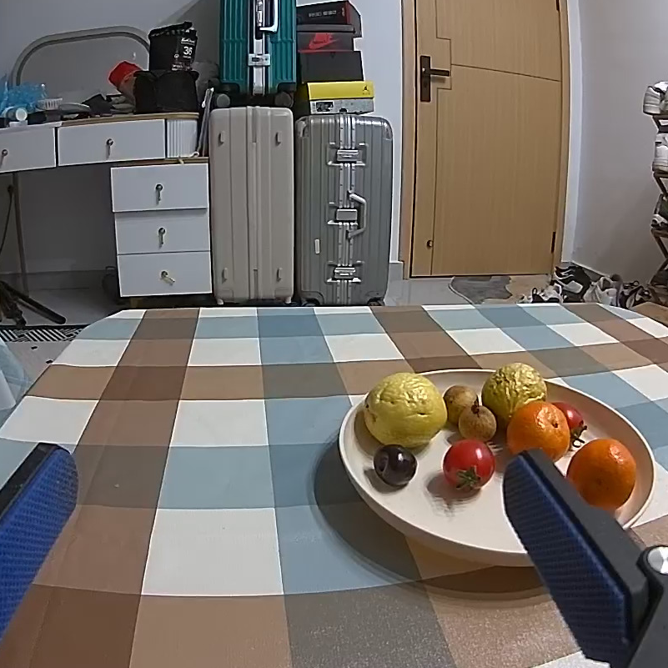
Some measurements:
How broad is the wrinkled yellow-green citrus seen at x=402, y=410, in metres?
around 0.048 m
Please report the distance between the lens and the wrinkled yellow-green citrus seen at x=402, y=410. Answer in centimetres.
around 30.0 cm
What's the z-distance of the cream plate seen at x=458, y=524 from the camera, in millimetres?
around 247 mm
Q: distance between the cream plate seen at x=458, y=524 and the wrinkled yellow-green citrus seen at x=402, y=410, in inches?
around 3.1 in
